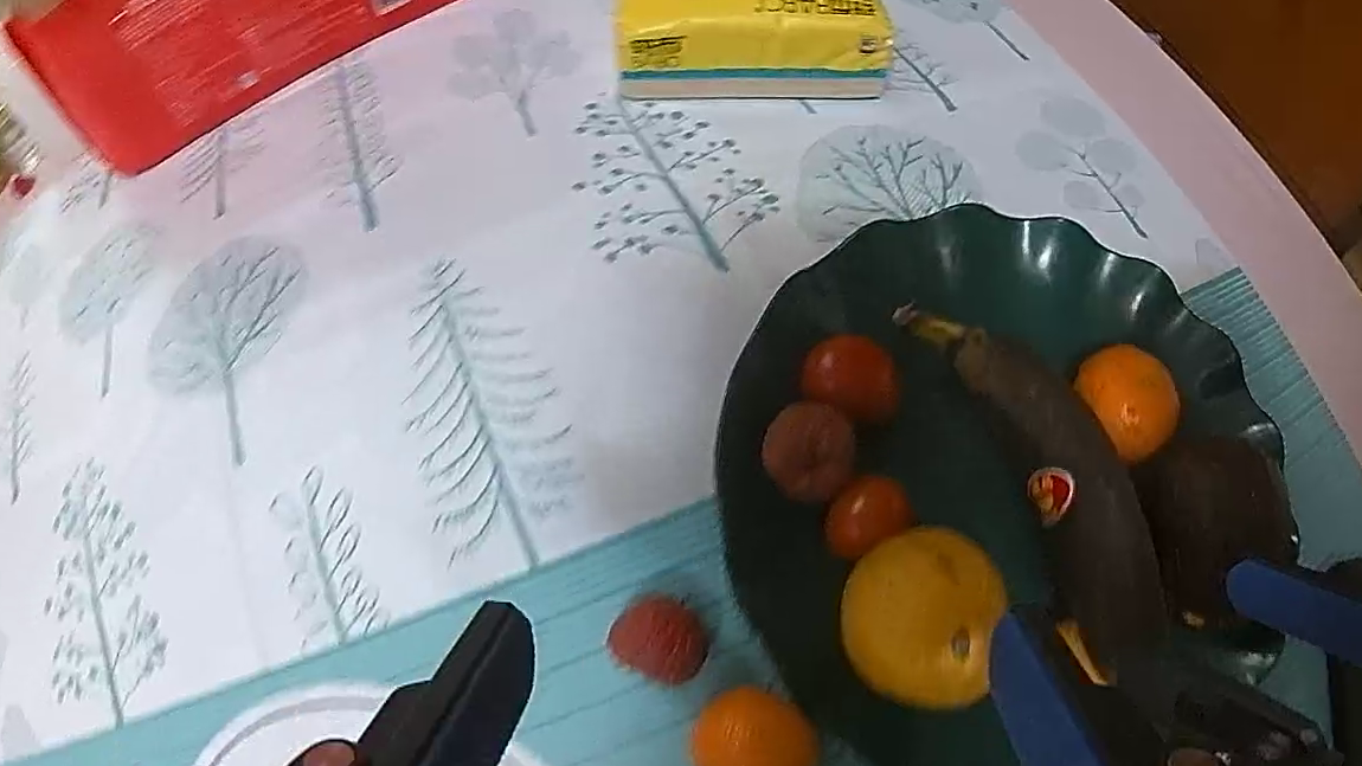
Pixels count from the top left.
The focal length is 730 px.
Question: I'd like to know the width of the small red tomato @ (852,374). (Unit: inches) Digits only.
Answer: 1.4

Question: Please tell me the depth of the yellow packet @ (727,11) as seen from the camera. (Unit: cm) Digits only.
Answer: 29.8

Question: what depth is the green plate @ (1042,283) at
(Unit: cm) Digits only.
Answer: 29.0

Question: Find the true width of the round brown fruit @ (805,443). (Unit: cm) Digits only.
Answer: 3.0

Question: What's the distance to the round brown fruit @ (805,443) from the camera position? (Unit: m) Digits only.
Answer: 0.233

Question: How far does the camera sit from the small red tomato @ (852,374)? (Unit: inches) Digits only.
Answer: 9.7

